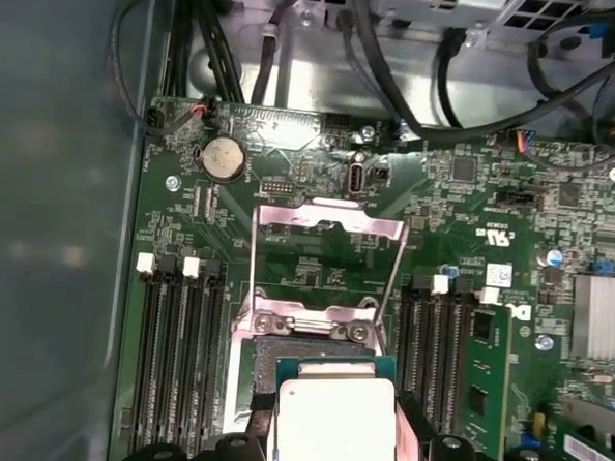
Prompt: What's nearer the camera in this picture, pixel (212,243) or pixel (57,234)?
(A) pixel (212,243)
(B) pixel (57,234)
Response: (B) pixel (57,234)

Prompt: Give the depth of pixel (198,242) relative to the camera.
(A) 0.494 m
(B) 0.317 m
(C) 0.203 m
(D) 0.130 m
Response: (C) 0.203 m

Prompt: I want the one farther from the camera, pixel (495,431) or pixel (533,301).
(A) pixel (495,431)
(B) pixel (533,301)
Response: (B) pixel (533,301)

Prompt: Looking at this photo, would you say pixel (353,85) is nearer to the camera than pixel (462,427)?
(A) Yes
(B) No
Response: (B) No

Prompt: dist pixel (495,431) to pixel (462,427)?
(A) 0.023 m
(B) 0.011 m
Response: (A) 0.023 m

Prompt: Determine the distance from pixel (198,242) to pixel (353,85).
(A) 0.120 m
(B) 0.058 m
Response: (A) 0.120 m

